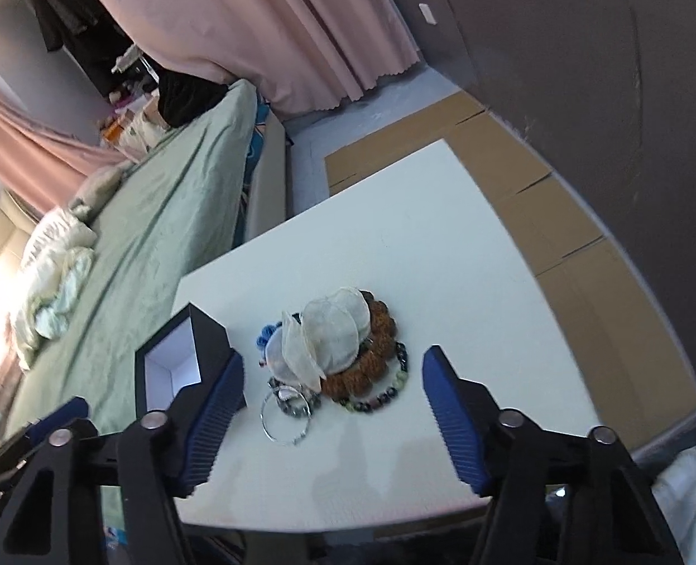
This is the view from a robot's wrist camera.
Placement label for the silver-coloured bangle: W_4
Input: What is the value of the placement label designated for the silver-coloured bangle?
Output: W_4
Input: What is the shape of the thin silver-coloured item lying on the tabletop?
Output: The thin silver-coloured item is shaped like a ring.
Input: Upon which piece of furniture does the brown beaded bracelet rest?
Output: The brown beaded bracelet rests on the white table.
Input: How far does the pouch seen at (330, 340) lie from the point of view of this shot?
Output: 10.2 inches.
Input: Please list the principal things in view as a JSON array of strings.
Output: ["white table", "open black box with a white interior", "brown beaded bracelet", "dark and green beaded bracelet", "silver-coloured bangle", "sheer whitish pouches", "bed with a green cover", "pink curtain", "flattened cardboard", "gripper fingers"]
